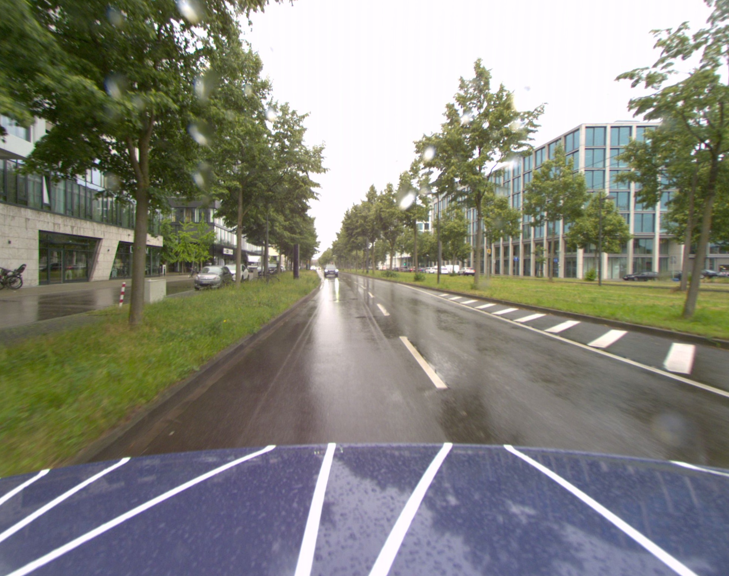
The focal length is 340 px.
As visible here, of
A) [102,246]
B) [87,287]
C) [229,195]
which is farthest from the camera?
[102,246]

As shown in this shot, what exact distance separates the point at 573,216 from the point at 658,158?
748 cm

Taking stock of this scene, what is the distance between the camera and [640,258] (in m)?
62.7

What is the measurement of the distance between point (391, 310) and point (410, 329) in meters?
3.36

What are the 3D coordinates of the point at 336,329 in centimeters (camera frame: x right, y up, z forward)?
(-75, -103, 860)

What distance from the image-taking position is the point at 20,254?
17.6 meters

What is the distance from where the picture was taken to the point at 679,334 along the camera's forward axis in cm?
733

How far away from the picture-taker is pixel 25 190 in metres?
18.0

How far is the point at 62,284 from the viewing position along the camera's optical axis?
69.5 feet

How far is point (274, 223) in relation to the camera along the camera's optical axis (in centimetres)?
2314

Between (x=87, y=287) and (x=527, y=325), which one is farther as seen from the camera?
(x=87, y=287)

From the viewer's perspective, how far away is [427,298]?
15755 millimetres

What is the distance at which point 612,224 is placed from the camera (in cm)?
3850

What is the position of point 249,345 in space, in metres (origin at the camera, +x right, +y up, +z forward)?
(-2.30, -1.13, 6.66)

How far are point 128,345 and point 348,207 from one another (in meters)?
42.3

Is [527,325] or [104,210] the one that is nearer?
[527,325]

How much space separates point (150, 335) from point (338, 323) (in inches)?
183

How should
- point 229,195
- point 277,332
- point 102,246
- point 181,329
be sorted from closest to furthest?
point 181,329 < point 277,332 < point 229,195 < point 102,246

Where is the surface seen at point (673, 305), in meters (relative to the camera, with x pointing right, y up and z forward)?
(10.45, -0.55, 12.89)

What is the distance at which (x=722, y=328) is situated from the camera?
7544mm

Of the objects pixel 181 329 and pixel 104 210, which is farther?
pixel 104 210

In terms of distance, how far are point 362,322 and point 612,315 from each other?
6669 mm

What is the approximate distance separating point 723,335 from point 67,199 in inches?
1231
